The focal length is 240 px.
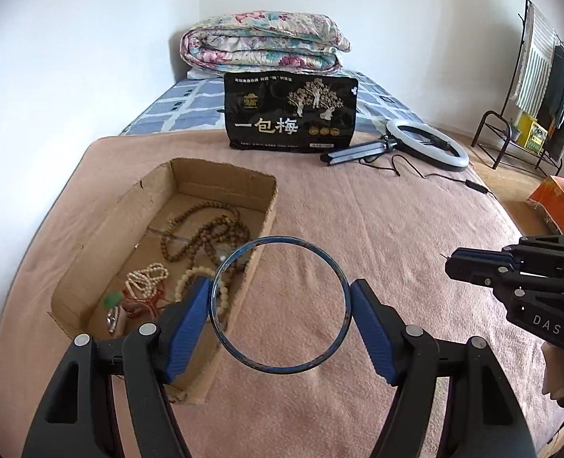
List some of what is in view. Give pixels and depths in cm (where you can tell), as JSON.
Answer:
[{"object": "cardboard box", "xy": [215, 173], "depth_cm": 30.8}, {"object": "ring light", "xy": [428, 146]}, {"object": "black snack bag", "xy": [292, 112], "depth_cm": 39.1}, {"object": "clothes rack", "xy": [506, 133]}, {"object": "blue bangle", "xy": [333, 264]}, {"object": "folded floral quilt", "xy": [262, 43], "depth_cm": 80.3}]

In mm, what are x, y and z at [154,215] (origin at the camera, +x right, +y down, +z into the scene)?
(-174, -17, 300)

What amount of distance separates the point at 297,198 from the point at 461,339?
30.1cm

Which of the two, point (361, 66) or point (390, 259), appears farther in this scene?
point (361, 66)

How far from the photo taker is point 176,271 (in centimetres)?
25.4

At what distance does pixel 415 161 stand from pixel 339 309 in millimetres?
406

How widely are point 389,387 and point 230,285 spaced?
7.69 inches

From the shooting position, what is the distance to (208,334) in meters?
0.209

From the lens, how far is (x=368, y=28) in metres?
1.065

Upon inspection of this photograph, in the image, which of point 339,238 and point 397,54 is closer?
point 339,238

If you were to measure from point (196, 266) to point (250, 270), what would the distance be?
79 millimetres

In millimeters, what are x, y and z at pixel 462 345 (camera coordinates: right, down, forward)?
(68, 45, 65)

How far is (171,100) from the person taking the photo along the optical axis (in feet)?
2.301

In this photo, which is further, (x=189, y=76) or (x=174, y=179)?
(x=189, y=76)

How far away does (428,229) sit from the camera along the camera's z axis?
1.079ft

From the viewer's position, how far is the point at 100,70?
14.74 inches

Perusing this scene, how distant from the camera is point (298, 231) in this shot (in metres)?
0.313

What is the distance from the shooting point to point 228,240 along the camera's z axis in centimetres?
28.5
